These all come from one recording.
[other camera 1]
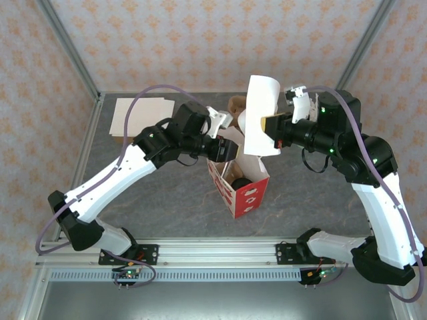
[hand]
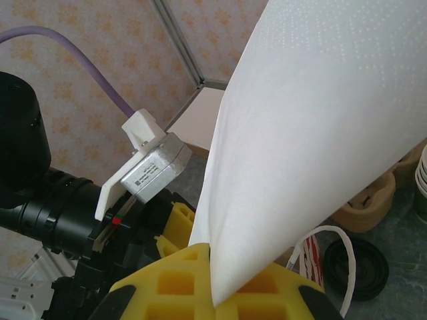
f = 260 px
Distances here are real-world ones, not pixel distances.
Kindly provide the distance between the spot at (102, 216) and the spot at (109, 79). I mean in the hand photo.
I'd say 0.699 m.
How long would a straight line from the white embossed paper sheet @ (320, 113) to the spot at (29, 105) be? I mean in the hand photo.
Around 0.175 m, point to point.
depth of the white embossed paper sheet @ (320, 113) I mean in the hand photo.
That's 0.069 m.
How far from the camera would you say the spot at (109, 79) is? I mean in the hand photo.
The camera is 0.784 m from the spot at (109, 79).
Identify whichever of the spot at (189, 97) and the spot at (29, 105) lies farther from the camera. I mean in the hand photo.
The spot at (189, 97) is further away.
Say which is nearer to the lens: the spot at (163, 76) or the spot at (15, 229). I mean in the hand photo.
It's the spot at (15, 229).
